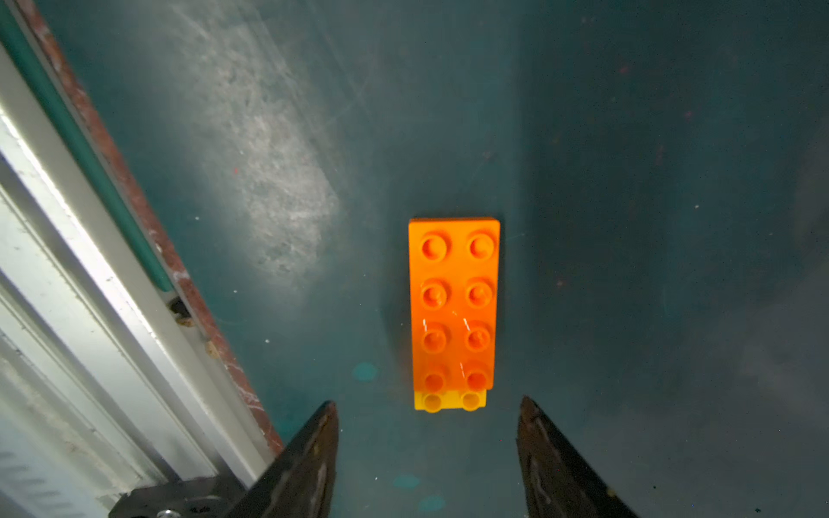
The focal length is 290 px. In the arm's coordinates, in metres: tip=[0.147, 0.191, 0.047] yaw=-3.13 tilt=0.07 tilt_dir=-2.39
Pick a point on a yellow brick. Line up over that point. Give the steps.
Yellow brick: pixel (450, 400)
Going straight down, the gripper lands at: (415, 368)
Offset right in the image ≈ 0.015 m
Offset up in the image ≈ -0.014 m
Image right, in the arm's axes = (cos(yaw), sin(yaw)) = (cos(-3.13), sin(-3.13)) = (-1.000, -0.012)
Image up, in the arm's axes = (-sin(yaw), cos(yaw)) = (0.012, -1.000)
Move = offset right * image right + offset up * image up = 0.015 * (-1.000, -0.012) + (-0.014) * (0.012, -1.000) = (-0.015, 0.014) m
Goal = tip + move = (0.147, 0.191) + (-0.015, 0.014) = (0.132, 0.205) m
Distance to move = sqrt((-0.015)^2 + 0.014^2) = 0.021 m
Already lined up (within 0.02 m)? 0.021 >= 0.02, so no
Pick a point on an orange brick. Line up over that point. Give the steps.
Orange brick: pixel (453, 305)
Going straight down, the gripper lands at: (415, 368)
Offset right in the image ≈ 0.015 m
Offset up in the image ≈ 0.025 m
Image right, in the arm's axes = (cos(yaw), sin(yaw)) = (cos(-3.13), sin(-3.13)) = (-1.000, -0.012)
Image up, in the arm's axes = (-sin(yaw), cos(yaw)) = (0.012, -1.000)
Move = offset right * image right + offset up * image up = 0.015 * (-1.000, -0.012) + 0.025 * (0.012, -1.000) = (-0.015, -0.025) m
Goal = tip + move = (0.147, 0.191) + (-0.015, -0.025) = (0.132, 0.166) m
Distance to move = sqrt((-0.015)^2 + (-0.025)^2) = 0.029 m
Already lined up (within 0.02 m)? 0.029 >= 0.02, so no
